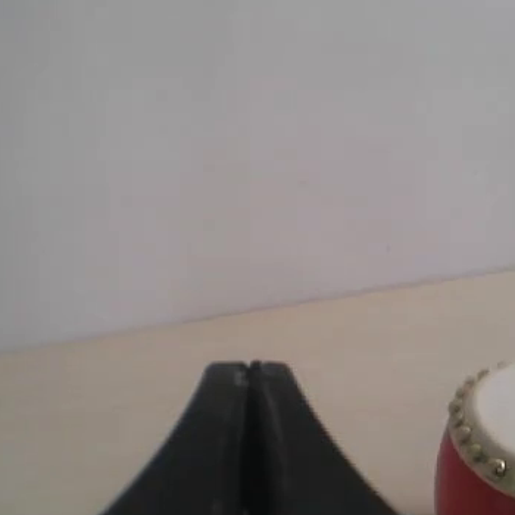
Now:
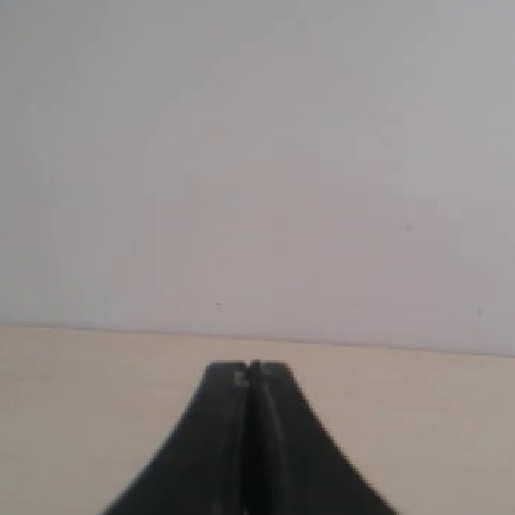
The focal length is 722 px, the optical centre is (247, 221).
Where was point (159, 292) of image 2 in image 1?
[75, 297]
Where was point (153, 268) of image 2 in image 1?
[63, 275]
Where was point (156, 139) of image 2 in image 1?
[34, 144]
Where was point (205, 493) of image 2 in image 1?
on the gripper
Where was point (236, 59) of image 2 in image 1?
[96, 47]
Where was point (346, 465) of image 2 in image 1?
on the gripper
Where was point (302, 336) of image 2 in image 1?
[228, 308]
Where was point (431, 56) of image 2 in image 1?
[291, 7]
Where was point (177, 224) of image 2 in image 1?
[77, 226]
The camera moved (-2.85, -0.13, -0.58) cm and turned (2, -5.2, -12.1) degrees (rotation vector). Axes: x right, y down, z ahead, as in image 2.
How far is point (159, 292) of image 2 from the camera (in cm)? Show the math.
Match in image 1: (75, 297)
Lens distortion: small
Corrected for the turn = (75, 297) rotated by (-2, 5.2, 12.1) degrees = (128, 290)
Disparity in x = 128 - 159 = -31 px
Pixels from centre = 128 - 247 = -119 px
Depth = (focal length * move right - pixels from centre * move ahead) / disparity = (722 * (-2.85) - (-119) * (-0.58)) / (-31) = (-2057.7 - 69.02) / (-31) = -2126.72 / (-31) = 68.6 cm
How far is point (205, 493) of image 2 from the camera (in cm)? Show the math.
Match in image 1: it moves with the camera, so can't triangulate
Estimated depth: about 7.8 cm
